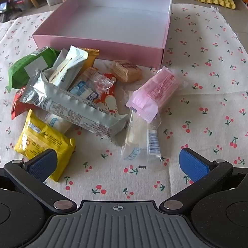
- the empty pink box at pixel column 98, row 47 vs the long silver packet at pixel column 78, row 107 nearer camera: long silver packet
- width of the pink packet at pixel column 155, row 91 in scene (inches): 1.4
